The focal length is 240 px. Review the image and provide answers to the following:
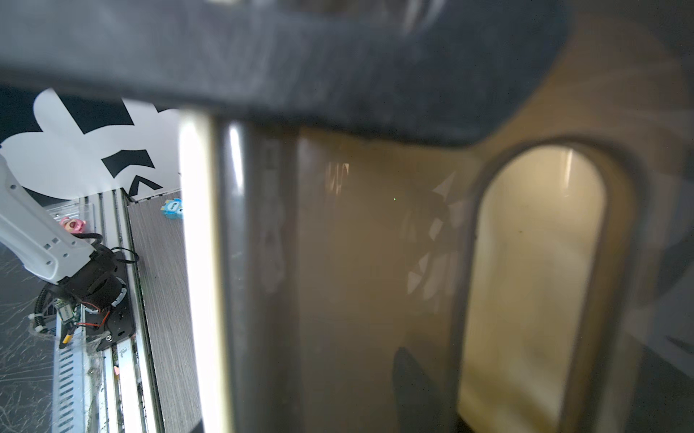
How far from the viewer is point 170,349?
465 mm

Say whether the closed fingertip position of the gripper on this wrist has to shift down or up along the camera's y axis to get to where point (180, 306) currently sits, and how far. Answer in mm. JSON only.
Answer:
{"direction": "down", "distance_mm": 125}

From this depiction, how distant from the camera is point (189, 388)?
0.432 meters

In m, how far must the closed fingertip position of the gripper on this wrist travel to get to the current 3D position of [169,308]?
0.556

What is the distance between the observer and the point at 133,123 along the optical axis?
60.5cm

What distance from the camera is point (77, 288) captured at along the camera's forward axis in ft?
1.339

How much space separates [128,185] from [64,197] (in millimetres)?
141

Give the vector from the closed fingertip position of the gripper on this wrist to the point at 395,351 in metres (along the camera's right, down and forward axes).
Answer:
(0.024, 0.000, 0.003)

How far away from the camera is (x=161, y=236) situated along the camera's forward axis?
0.614 metres

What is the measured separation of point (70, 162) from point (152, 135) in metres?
0.195

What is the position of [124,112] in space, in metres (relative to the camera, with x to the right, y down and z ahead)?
(-0.505, -0.240, 0.585)

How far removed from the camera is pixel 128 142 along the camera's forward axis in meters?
0.627

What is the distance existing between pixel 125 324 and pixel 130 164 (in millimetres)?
407

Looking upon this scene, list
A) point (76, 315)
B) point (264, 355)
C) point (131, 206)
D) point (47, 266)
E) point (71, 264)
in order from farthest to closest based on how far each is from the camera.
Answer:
point (131, 206) > point (76, 315) > point (71, 264) > point (47, 266) > point (264, 355)

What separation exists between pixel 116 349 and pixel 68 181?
0.455 metres

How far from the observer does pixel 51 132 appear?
1.799ft

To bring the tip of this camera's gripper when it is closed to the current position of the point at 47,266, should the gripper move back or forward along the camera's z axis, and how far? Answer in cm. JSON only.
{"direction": "forward", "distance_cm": 26.6}

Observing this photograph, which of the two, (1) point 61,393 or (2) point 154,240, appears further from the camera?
(2) point 154,240

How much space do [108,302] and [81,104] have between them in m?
0.415

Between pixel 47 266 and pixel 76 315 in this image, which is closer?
pixel 47 266

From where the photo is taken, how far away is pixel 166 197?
2.277ft

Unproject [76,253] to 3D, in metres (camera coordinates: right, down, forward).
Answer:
(-0.413, 0.053, 0.388)

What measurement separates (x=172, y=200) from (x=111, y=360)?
1.230 feet

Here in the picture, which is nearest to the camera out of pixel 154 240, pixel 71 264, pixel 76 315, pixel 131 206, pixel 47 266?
pixel 47 266

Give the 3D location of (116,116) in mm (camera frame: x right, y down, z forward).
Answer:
(-524, -230, 583)

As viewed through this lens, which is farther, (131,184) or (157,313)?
(131,184)

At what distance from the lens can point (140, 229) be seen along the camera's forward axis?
62.2 cm
